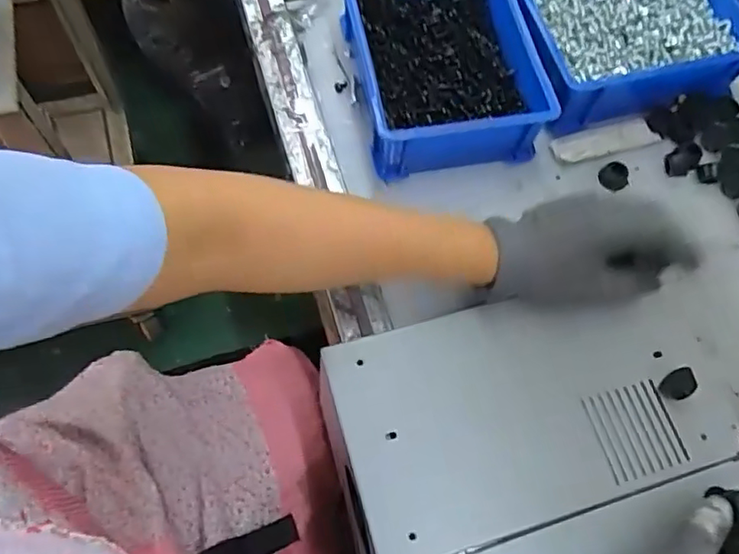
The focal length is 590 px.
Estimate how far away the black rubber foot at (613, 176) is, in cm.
51.4
